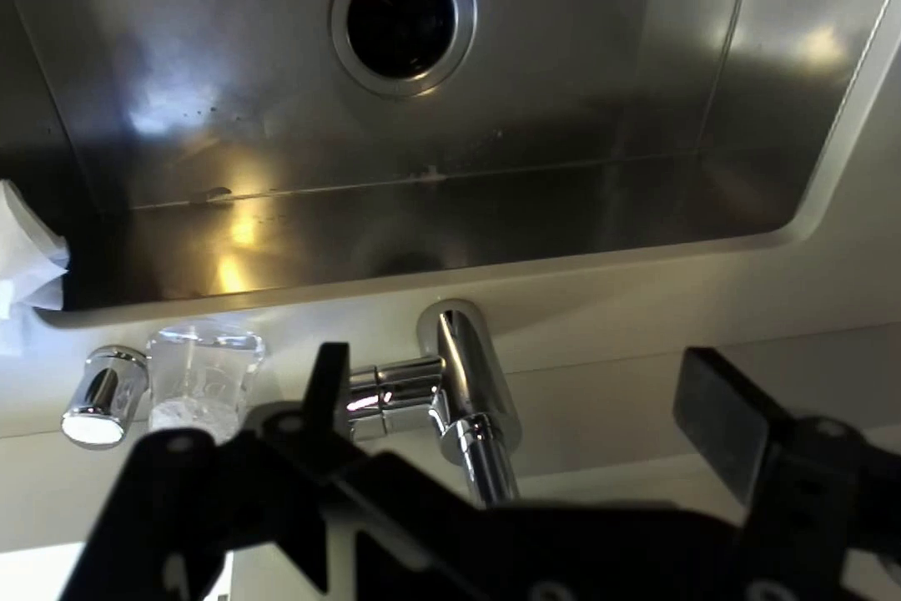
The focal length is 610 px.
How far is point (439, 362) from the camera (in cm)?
40.8
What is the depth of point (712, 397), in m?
0.143
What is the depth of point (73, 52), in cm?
47.1
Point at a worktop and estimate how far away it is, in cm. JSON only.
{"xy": [852, 275], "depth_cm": 49.5}
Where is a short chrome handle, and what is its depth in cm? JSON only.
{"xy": [405, 387], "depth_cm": 39.7}
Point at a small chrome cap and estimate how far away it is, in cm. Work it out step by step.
Location: (106, 400)
Edges: (85, 448), (129, 348)
Size in the image = √((129 − 85)² + (448 − 348)²) = 109 px
Real size ≈ 7.2 cm
Distance = focal length × real size ÷ size in the image = 610 × 7.2 ÷ 109 = 40.3 cm
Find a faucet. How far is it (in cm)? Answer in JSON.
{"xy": [472, 384], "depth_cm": 39.3}
